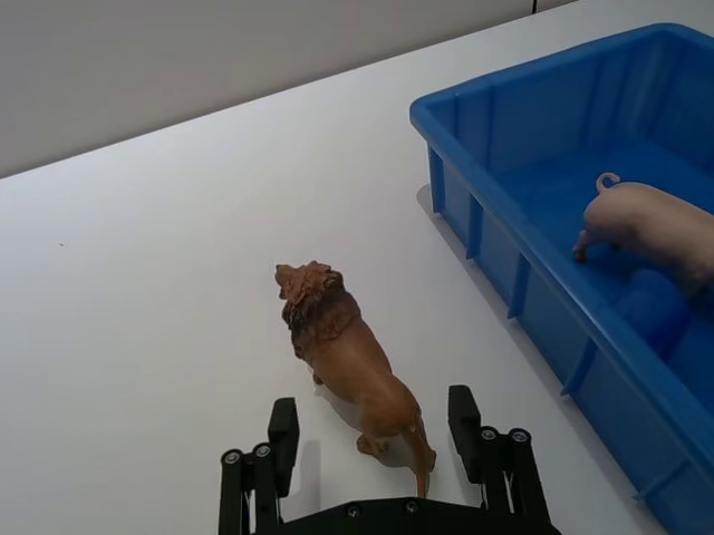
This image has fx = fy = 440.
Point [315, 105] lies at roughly 0.409 m from the camera.
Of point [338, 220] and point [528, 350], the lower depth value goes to point [528, 350].
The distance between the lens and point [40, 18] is 0.349 m.
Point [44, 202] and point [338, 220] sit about 0.257 m from each other.
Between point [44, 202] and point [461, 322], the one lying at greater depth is point [44, 202].
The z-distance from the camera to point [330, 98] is 0.413 m.
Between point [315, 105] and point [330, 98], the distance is 0.017 m.
